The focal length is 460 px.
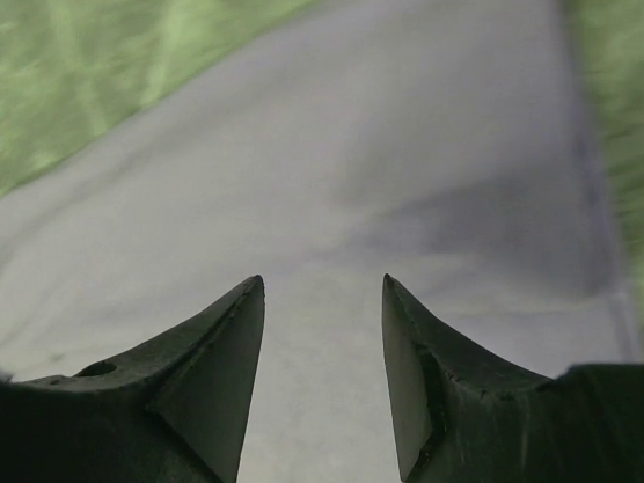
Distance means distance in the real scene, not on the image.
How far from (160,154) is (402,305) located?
144mm

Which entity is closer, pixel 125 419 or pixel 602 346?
pixel 125 419

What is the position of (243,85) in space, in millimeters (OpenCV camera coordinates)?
(-30, -61, 176)

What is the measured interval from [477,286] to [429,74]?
76 millimetres

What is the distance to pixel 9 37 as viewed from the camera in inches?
8.72

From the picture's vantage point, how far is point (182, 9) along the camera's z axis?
0.174 meters

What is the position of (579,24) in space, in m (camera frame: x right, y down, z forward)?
(0.072, -0.060, 0.122)

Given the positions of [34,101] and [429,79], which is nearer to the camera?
[429,79]

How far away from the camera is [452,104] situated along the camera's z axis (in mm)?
144

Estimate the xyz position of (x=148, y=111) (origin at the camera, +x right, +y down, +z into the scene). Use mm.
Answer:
(-76, -57, 201)

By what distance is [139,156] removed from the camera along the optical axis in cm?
21.5

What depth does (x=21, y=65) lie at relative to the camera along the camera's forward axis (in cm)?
22.5

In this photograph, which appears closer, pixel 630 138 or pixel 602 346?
pixel 630 138

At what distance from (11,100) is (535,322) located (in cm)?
27.2

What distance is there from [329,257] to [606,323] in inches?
3.99

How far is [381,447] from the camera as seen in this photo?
0.722 feet

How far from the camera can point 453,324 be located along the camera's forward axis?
17.5 centimetres

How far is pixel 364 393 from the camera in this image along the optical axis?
0.211 metres

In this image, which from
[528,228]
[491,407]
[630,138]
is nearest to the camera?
[491,407]

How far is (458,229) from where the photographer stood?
0.157 metres

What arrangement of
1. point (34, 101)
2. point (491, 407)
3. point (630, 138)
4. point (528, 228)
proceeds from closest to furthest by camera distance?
point (491, 407) → point (630, 138) → point (528, 228) → point (34, 101)

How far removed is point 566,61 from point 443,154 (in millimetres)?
44

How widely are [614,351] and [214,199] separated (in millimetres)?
165
